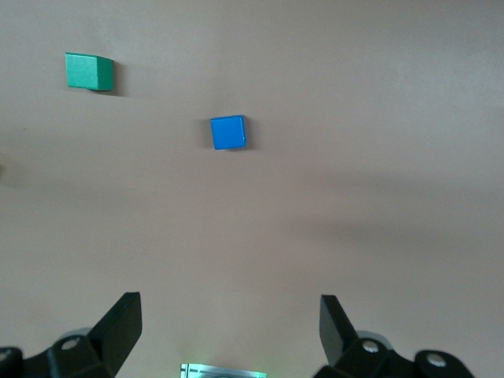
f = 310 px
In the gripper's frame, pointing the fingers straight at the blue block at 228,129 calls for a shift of 2.6 cm left and 11.7 cm up.
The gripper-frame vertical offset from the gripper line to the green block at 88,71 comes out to 20.3 cm up.
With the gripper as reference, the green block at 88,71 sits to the left.
